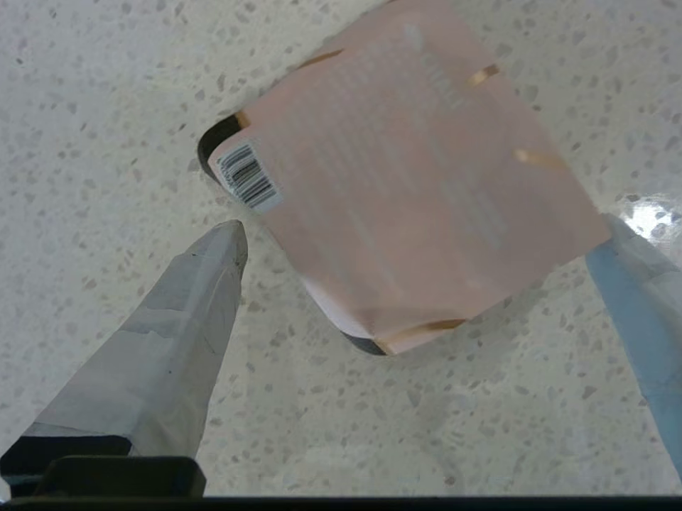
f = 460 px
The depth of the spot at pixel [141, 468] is 7.1 cm.
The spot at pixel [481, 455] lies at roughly 15.9 cm from the camera.
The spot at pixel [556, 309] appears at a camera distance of 14.5 cm.
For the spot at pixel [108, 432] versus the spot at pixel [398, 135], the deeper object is the spot at pixel [398, 135].
